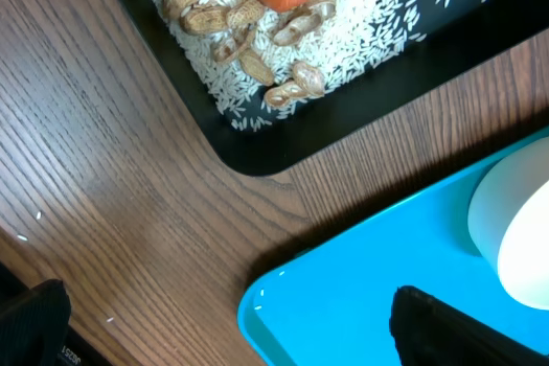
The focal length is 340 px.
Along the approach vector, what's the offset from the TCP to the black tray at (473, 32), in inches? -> 4.6 in
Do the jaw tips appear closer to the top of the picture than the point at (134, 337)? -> yes
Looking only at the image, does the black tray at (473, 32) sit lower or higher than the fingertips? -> higher
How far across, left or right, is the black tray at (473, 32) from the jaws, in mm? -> 124 mm right
